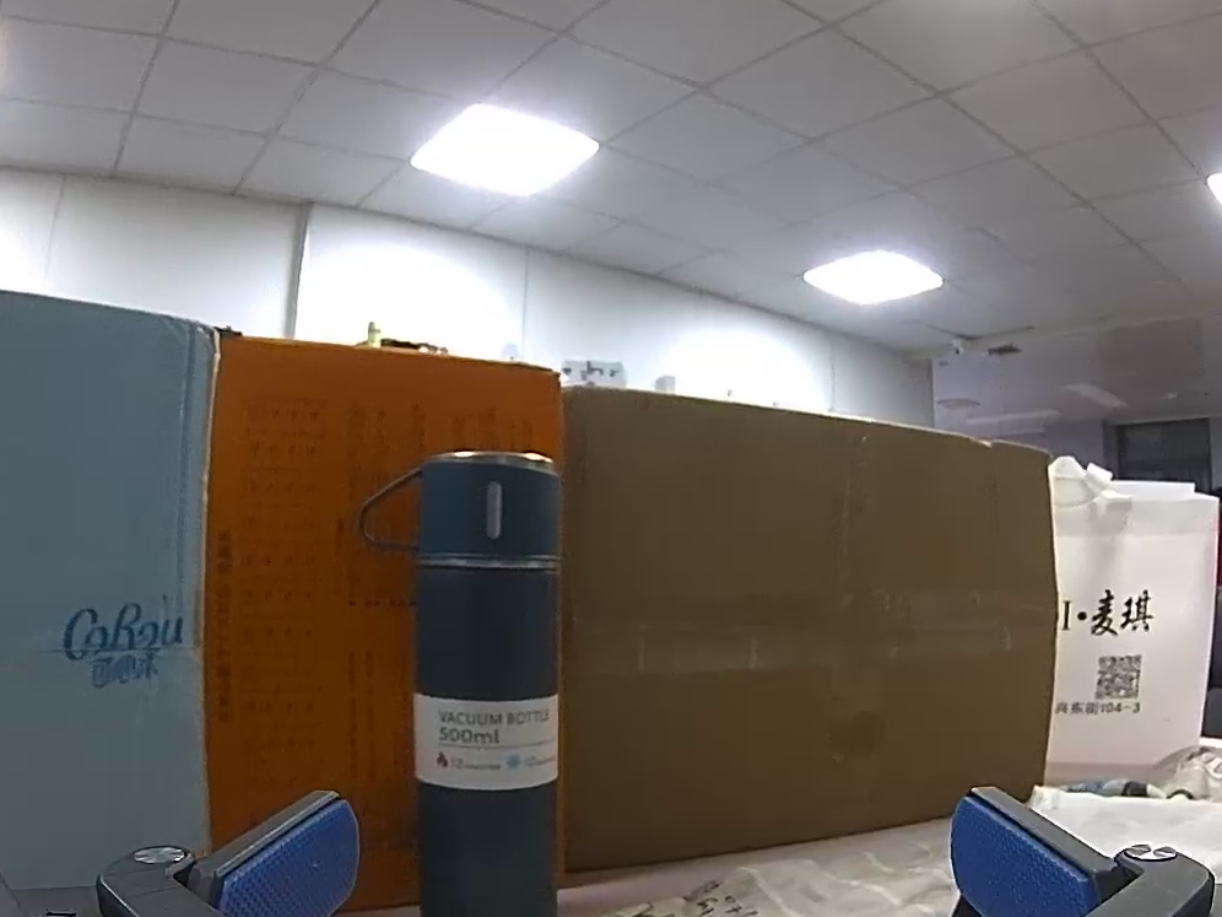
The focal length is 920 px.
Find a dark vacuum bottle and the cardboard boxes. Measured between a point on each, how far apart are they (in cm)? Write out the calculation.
Dark vacuum bottle: at (488, 700), depth ≈ 36.5 cm
Cardboard boxes: at (803, 614), depth ≈ 54.2 cm
Gap across the image ≈ 15.6 cm
Depth gap = 54.2 - 36.5 = 17.7 cm
Distance = sqrt(gap across the image^2 + depth gap^2) = sqrt(15.6^2 + 17.7^2) = 23.6 cm
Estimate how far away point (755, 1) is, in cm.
226.4
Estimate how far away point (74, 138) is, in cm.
264.1
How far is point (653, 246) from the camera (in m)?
4.219
